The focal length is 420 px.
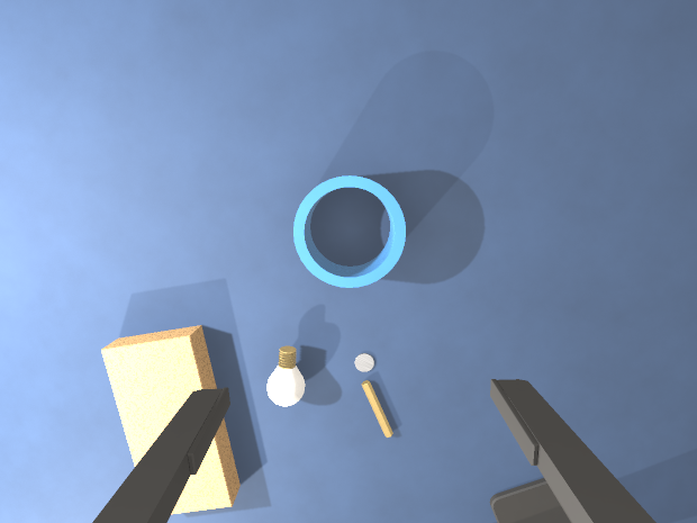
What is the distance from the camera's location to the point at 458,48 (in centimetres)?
36.5

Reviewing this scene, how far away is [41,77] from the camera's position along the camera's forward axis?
375 millimetres

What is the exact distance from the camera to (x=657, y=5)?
0.356 meters

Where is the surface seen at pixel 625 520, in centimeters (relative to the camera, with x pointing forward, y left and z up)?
(6.1, -4.0, -3.7)

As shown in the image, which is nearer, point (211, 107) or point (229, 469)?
point (211, 107)

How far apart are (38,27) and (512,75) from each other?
16.65 inches

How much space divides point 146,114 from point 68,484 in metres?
0.404

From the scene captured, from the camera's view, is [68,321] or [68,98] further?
[68,321]

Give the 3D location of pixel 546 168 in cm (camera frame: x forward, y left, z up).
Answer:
(38.2, -18.1, 8.5)

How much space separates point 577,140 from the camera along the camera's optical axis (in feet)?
1.236

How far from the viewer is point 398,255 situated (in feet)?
1.150

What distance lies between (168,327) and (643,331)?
1.539 feet

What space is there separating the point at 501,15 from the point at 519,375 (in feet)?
1.096

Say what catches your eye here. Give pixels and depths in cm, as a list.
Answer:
- box (157, 395): 39.7 cm
- bulb (286, 379): 39.1 cm
- coin (364, 362): 41.7 cm

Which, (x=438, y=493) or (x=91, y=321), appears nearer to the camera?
(x=91, y=321)

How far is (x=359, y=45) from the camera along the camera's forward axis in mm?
365

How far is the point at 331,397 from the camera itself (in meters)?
0.427

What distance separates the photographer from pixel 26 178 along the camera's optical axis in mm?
392
